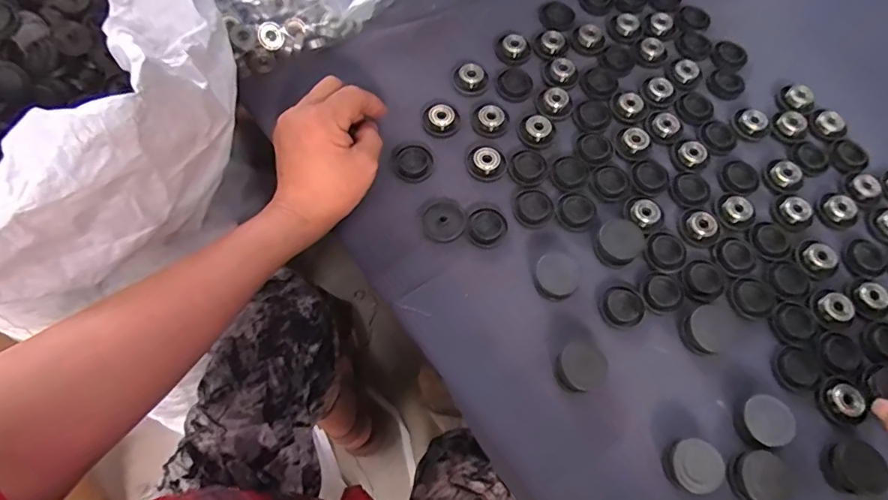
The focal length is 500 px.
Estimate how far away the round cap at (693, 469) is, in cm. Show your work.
Endpoints: (662, 466), (725, 466)
Actual span: about 4.1 cm
Apparent span = 725 - 662 = 63 px
Distance = focal length * actual span / apparent span = 500 * 4.1 / 63 = 32.5 cm
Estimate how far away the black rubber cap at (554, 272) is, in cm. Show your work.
Endpoints: (556, 251), (556, 300)
Actual span: about 3.6 cm
Apparent span = 300 - 251 = 49 px
Distance = focal length * actual span / apparent span = 500 * 3.6 / 49 = 36.7 cm
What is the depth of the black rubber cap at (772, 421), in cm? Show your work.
Endpoints: (740, 422), (796, 422)
Actual span: about 3.8 cm
Apparent span = 796 - 740 = 56 px
Distance = focal length * actual span / apparent span = 500 * 3.8 / 56 = 33.9 cm
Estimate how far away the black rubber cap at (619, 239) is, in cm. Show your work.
Endpoints: (594, 242), (645, 242)
Actual span: about 3.9 cm
Apparent span = 645 - 594 = 51 px
Distance = focal length * actual span / apparent span = 500 * 3.9 / 51 = 38.2 cm
